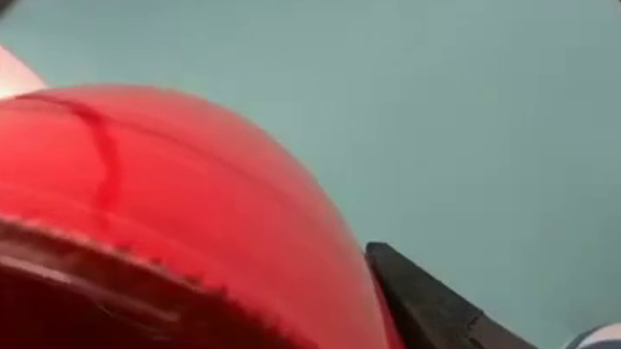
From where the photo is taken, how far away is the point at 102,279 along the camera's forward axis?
0.05 metres

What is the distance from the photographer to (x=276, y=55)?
229 mm

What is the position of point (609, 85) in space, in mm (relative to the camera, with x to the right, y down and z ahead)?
(110, -33, 207)

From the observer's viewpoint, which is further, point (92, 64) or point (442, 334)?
point (92, 64)

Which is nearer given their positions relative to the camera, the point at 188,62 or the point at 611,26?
the point at 611,26

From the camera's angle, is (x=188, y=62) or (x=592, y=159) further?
(x=188, y=62)

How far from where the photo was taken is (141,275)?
0.05 m

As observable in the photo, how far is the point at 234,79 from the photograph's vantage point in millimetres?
233

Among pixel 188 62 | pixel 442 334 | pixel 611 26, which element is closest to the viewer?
pixel 442 334

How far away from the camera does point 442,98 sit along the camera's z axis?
0.717ft

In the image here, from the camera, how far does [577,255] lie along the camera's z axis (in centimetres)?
21.5

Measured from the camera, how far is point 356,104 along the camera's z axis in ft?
0.74

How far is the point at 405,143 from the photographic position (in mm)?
223

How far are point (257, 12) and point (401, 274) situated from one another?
0.17 metres

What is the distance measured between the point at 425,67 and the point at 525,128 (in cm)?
4.4

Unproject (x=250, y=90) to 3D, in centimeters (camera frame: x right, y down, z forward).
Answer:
(-2.5, -3.5, 23.2)

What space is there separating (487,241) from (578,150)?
0.05 metres

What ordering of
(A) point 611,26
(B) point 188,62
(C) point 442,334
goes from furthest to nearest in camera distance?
(B) point 188,62
(A) point 611,26
(C) point 442,334

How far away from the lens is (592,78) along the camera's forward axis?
0.683ft

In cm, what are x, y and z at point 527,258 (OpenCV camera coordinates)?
(8.4, 3.3, 21.8)

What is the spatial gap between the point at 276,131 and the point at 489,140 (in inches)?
3.34

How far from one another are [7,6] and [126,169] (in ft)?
0.76

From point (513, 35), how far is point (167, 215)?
186 millimetres
